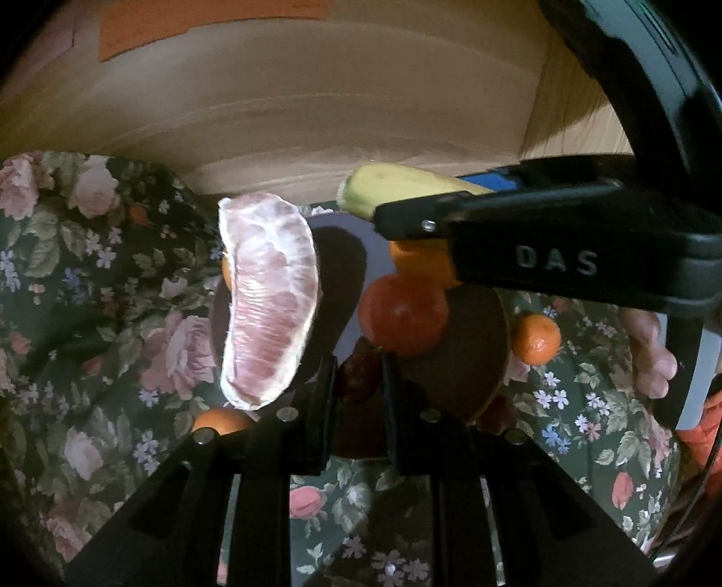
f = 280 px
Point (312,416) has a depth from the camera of 81 mm.
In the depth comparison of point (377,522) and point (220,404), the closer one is point (377,522).
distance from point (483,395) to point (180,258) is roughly 238 mm
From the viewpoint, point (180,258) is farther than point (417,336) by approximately 53 mm.
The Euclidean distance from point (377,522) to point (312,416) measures 77 mm.
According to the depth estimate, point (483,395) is 134 mm from the camera.
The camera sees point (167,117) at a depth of 160 mm.
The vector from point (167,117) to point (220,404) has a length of 233 mm.
